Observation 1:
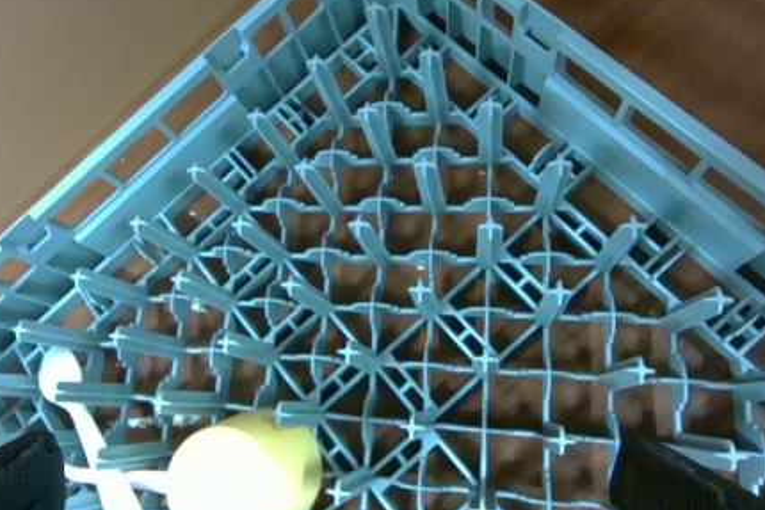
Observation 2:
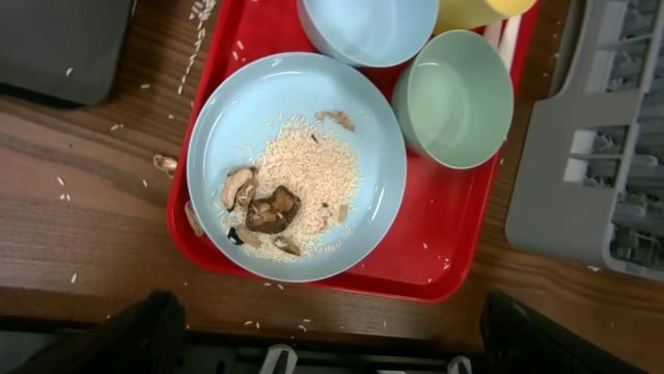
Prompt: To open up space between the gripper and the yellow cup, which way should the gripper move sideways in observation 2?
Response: left

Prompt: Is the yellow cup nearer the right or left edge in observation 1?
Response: left

